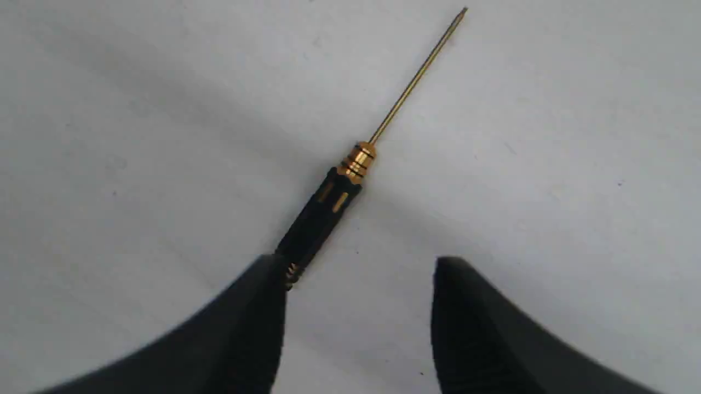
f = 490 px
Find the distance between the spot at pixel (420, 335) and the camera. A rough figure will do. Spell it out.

two hundred sixty-two millimetres

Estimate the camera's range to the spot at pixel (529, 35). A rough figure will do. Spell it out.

two hundred forty-five millimetres

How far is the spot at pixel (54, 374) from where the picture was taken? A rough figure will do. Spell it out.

two hundred seventy-nine millimetres

